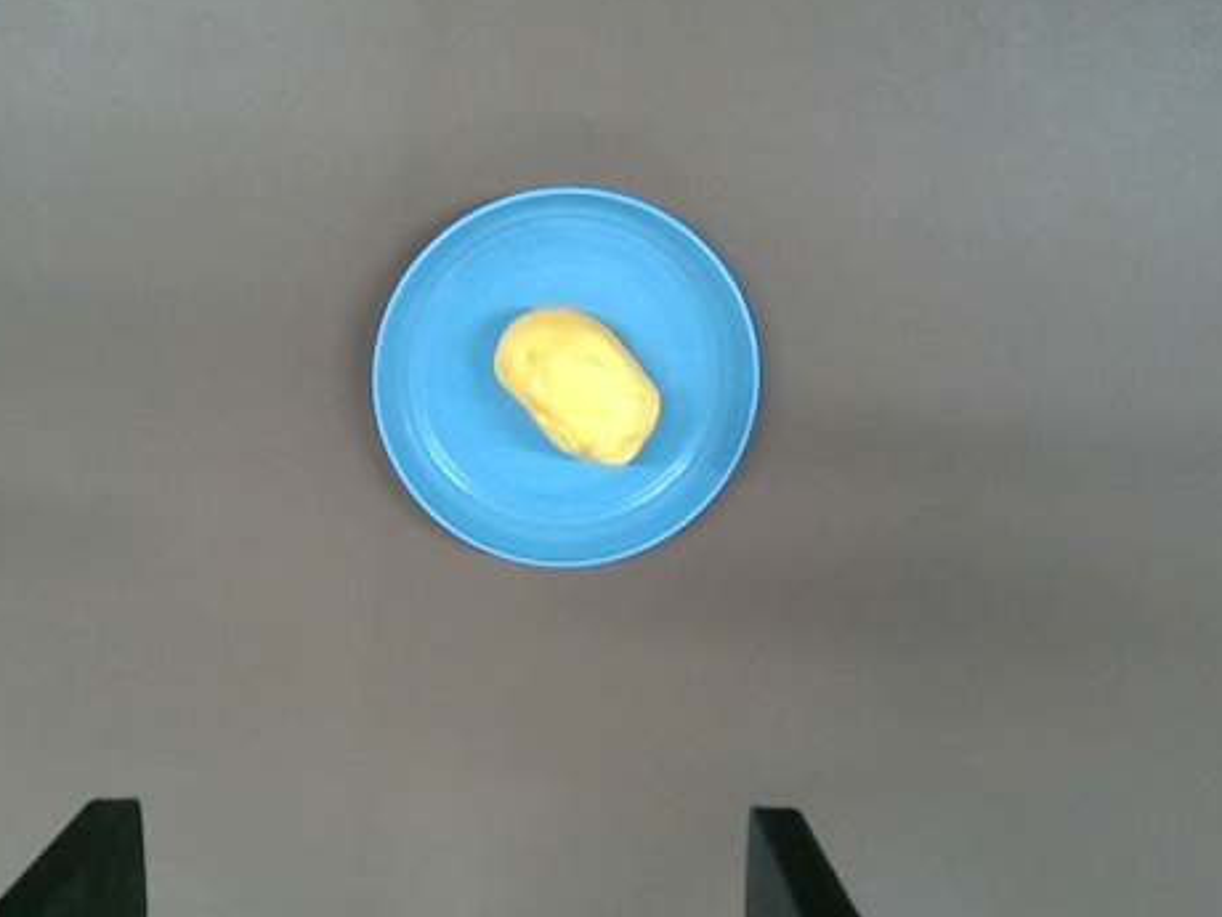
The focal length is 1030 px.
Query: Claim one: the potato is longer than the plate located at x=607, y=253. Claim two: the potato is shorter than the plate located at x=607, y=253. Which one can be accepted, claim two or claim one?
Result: claim two
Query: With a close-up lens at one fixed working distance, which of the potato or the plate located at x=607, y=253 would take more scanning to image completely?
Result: the plate
